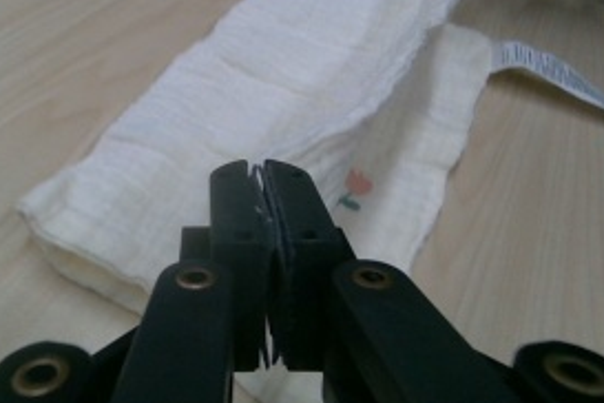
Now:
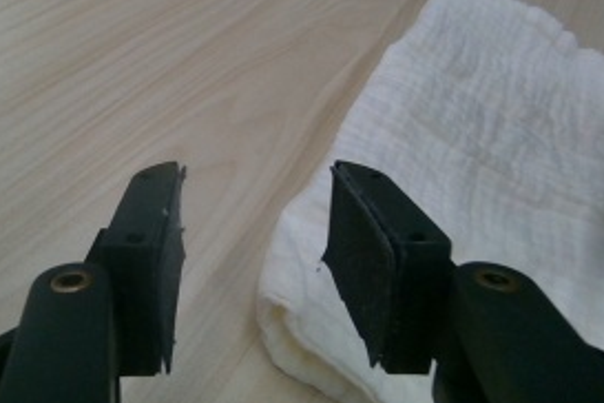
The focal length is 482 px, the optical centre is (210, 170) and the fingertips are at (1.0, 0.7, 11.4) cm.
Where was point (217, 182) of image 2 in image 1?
[82, 125]
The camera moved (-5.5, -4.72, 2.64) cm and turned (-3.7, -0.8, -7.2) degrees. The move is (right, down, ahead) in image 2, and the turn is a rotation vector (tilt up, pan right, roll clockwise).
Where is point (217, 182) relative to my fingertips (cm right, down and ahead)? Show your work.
In image 1: (82, 125)
Lens distortion: small
Corrected for the turn = (82, 125) rotated by (3.7, 0.8, 7.2) degrees = (97, 78)
Shift in x = 97 - 217 = -120 px
Pixels from centre = 97 - 210 = -113 px
Depth = (focal length * move right - pixels from centre * move ahead) / shift = (482 * (-5.5) - (-113) * 2.64) / (-120) = (-2651 - (-298.32)) / (-120) = -2352.68 / (-120) = 19.6 cm
Right of the camera = (x - centre x) * depth / focal length = (217 - 210) * 19.6 / 482 = 0.3 cm
Down from the camera = (y - centre y) * depth / focal length = (182 - 170) * 19.6 / 482 = 0.5 cm
Offset = (right, down, depth) - fingertips = (0.3, 0.5, 19.6) - (1.0, 0.7, 11.4) = (-0.7, -0.2, 8.2) cm
Would the fingertips close on that exact spot? no
